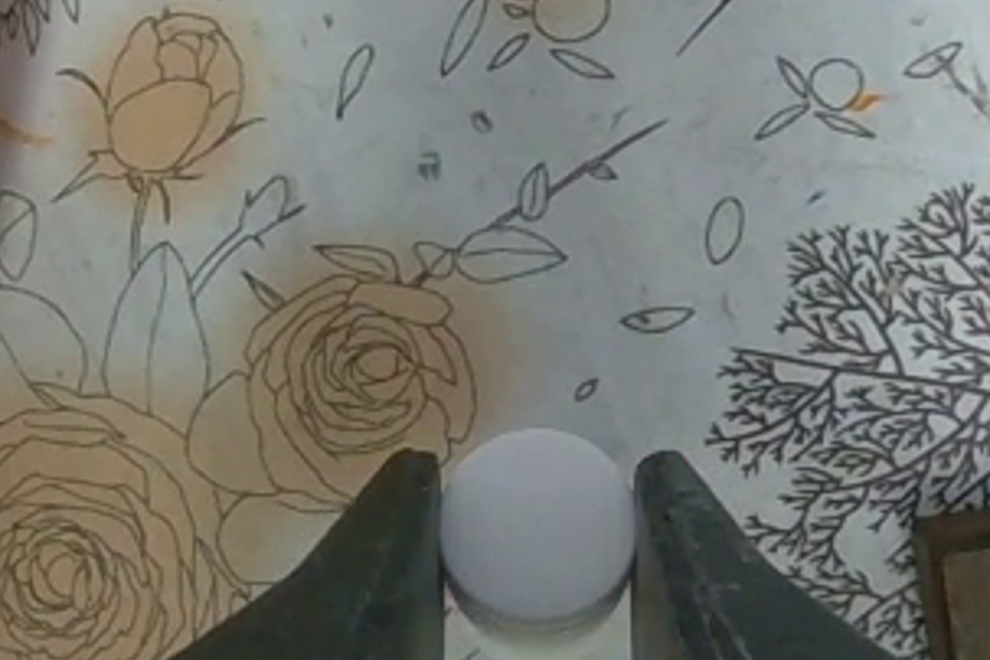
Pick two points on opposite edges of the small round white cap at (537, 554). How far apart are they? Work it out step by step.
True size ≈ 1.9 cm
Edges: (537, 429), (537, 625)
Apparent size = 625 - 429 = 196 px
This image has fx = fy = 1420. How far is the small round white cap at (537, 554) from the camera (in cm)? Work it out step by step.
Depth = focal length * true size / apparent size = 1420 * 1.9 / 196 = 13.8 cm
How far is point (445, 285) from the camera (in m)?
0.160
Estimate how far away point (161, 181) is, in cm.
16.3
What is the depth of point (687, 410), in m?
0.157
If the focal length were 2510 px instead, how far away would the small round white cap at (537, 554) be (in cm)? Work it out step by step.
Depth = focal length * true size / apparent size = 2510 * 1.9 / 196 = 24.3 cm
